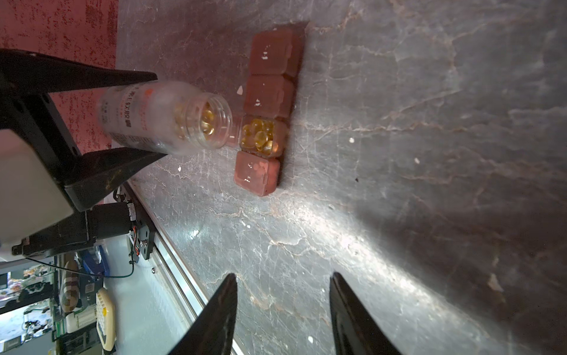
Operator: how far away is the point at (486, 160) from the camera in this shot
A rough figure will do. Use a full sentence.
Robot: The point at (486, 160) is at a depth of 4 inches.
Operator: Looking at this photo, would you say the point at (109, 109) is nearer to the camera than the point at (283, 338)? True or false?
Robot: true
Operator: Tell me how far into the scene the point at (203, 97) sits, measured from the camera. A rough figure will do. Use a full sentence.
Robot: The depth of the point at (203, 97) is 5 inches.
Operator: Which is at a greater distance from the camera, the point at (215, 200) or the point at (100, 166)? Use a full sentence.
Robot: Depth comparison of the point at (215, 200) and the point at (100, 166): the farther is the point at (215, 200).
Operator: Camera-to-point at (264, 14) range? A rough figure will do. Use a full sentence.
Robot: The distance between the lens and the point at (264, 14) is 7 inches.
